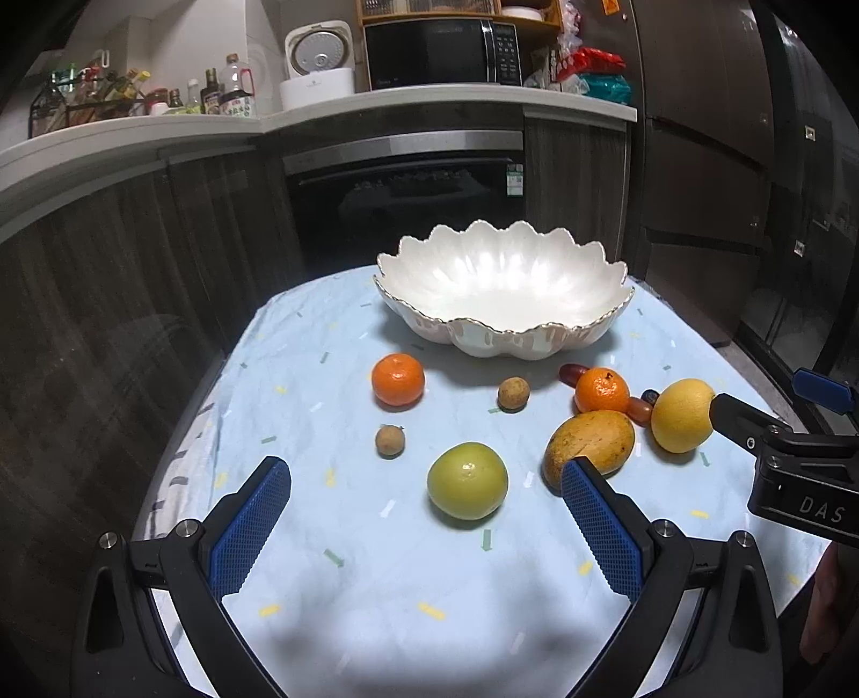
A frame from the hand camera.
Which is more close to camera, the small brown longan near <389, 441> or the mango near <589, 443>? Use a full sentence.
In the depth comparison of the small brown longan near <389, 441> and the mango near <589, 443>, the closer one is the mango.
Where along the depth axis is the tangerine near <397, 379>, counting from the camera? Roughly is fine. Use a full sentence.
Measured from the camera, the tangerine near <397, 379> is 10 inches away.
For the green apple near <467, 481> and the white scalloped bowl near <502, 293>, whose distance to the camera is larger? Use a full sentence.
Checking the green apple near <467, 481> against the white scalloped bowl near <502, 293>, the farther from the camera turns out to be the white scalloped bowl.
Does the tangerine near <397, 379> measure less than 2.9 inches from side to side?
yes
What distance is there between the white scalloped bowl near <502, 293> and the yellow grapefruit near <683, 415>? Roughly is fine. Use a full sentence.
In the real scene, the white scalloped bowl near <502, 293> and the yellow grapefruit near <683, 415> are separated by 11 inches, point to point.
